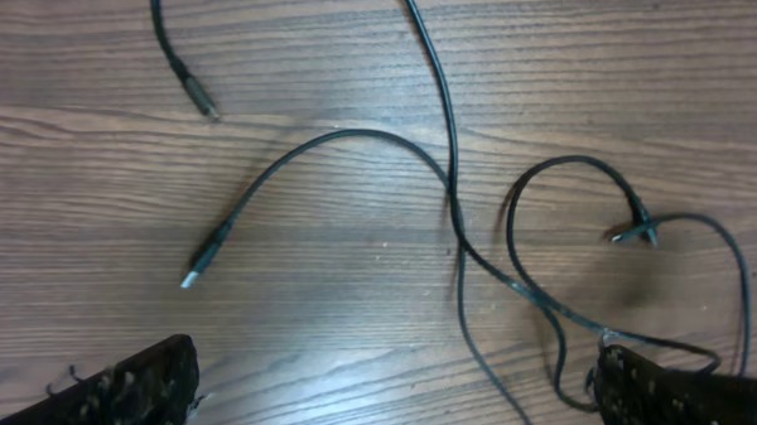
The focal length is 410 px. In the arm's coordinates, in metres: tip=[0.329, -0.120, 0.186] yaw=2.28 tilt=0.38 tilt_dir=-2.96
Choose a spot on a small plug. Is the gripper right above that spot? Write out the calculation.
Small plug: at (206, 252)
Spot straight below the gripper: (346, 229)
Offset right in the image ~ -0.089 m
Offset up in the image ~ -0.012 m
Image right, in the arm's axes = (cos(yaw), sin(yaw)) = (cos(2.28), sin(2.28)) = (-0.651, 0.759)
Image up, in the arm's axes = (-sin(yaw), cos(yaw)) = (-0.759, -0.651)
Move = offset right * image right + offset up * image up = -0.089 * (-0.651, 0.759) + (-0.012) * (-0.759, -0.651) = (0.067, -0.060) m
Target = tip + move = (0.329, -0.120) + (0.067, -0.060) = (0.396, -0.180) m
Distance to move = sqrt(0.067**2 + (-0.060)**2) = 0.090 m
Lined up (within 0.02 m)? 0.090 >= 0.02, so no
